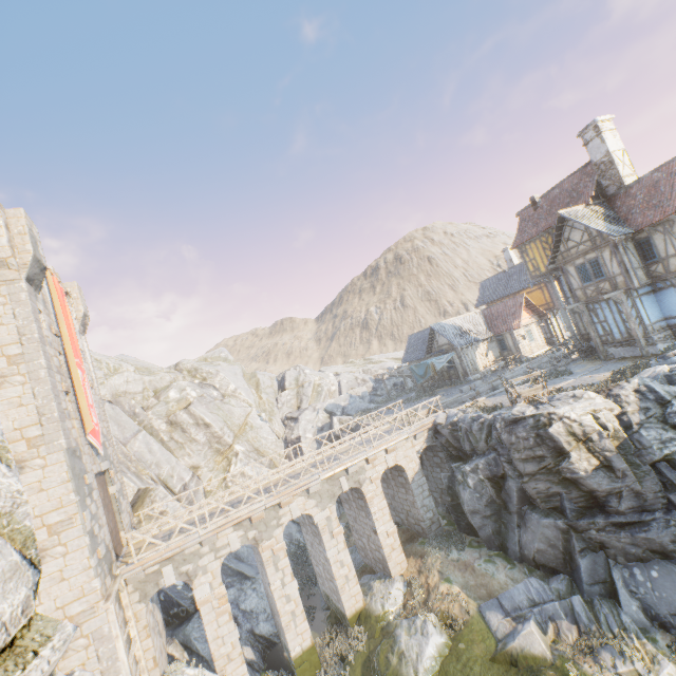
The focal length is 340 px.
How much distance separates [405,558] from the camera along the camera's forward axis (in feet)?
61.8

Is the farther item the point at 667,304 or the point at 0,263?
the point at 667,304

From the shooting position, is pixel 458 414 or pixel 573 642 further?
pixel 458 414

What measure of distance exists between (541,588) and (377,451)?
9.11 m

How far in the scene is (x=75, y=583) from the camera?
11.3m

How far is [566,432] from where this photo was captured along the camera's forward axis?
14359 millimetres

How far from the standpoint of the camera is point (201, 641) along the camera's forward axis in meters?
16.6

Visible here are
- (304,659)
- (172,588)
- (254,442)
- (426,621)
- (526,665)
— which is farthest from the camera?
(254,442)

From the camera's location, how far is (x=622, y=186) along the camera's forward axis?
21.2 metres

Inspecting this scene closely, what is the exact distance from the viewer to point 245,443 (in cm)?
3266

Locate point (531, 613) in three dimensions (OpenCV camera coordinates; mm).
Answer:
(7773, 11034, 13555)

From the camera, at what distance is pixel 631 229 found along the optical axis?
1941 centimetres

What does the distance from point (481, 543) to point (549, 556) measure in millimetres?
4108

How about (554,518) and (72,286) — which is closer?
(554,518)

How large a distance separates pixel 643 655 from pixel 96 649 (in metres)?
17.9

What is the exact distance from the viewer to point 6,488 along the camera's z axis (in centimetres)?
620

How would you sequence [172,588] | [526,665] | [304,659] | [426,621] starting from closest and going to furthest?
[526,665] < [426,621] < [304,659] < [172,588]

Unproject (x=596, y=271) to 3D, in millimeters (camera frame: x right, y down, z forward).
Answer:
(16177, -4135, 21172)

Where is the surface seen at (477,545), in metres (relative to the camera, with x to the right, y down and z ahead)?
(7.60, 11.27, 18.36)

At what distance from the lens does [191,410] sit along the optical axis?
31.1 meters

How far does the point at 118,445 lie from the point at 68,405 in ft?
37.5

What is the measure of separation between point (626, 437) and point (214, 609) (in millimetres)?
18687

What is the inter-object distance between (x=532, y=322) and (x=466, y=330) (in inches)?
266
